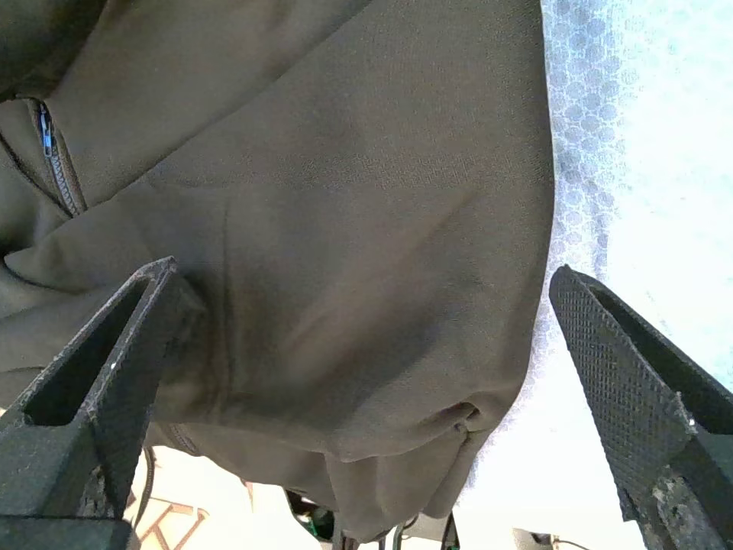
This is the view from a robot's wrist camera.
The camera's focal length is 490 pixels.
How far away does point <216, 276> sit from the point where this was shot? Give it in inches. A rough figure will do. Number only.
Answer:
12
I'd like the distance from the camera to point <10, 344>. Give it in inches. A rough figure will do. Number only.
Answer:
13
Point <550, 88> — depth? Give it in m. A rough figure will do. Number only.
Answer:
0.22
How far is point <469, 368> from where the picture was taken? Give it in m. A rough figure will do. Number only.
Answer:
0.24
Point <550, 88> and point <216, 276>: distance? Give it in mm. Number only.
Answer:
203
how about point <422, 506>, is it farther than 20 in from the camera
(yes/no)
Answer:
No.
